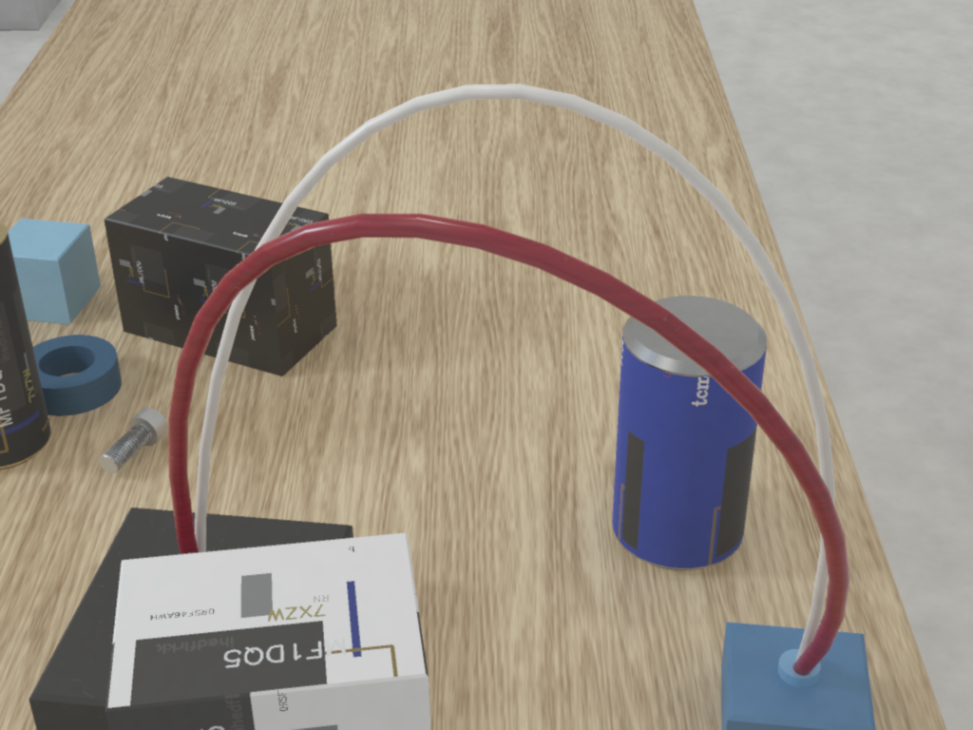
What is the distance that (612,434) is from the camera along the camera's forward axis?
791 mm

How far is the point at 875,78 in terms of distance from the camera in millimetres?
2870

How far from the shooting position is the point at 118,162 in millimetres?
1086

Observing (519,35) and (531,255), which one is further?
(519,35)

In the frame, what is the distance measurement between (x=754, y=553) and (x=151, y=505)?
0.310m

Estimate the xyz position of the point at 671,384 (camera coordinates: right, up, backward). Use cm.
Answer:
(8.2, -0.9, -63.4)

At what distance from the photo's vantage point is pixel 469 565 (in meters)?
0.702

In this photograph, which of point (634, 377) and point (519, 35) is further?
point (519, 35)

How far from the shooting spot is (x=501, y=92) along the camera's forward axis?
0.451 meters

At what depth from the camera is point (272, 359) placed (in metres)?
0.836

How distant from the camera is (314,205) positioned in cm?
102.3

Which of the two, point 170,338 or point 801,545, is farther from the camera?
point 170,338

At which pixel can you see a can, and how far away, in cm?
(684, 439), 64.9 cm

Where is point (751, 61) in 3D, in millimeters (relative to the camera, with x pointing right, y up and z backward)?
(548, 629, -2950)

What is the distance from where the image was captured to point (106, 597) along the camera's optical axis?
62.5cm

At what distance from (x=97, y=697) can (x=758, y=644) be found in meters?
0.277

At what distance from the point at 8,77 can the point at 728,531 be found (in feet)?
8.397

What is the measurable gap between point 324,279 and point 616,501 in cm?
25.3
